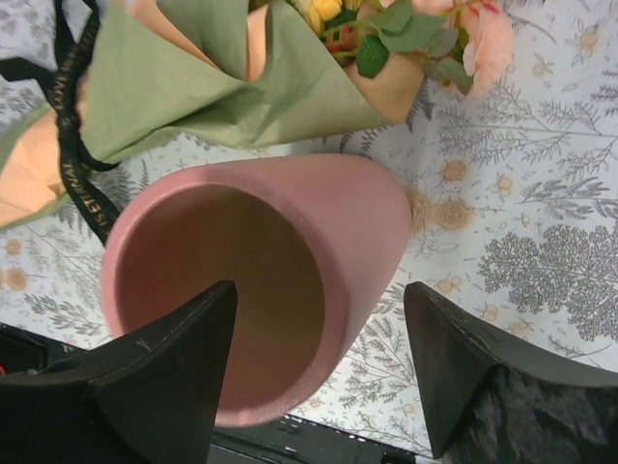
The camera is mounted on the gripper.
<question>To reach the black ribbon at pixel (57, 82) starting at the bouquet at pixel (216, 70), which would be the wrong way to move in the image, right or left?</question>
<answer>right</answer>
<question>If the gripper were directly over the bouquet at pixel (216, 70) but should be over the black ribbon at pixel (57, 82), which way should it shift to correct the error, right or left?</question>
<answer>left</answer>
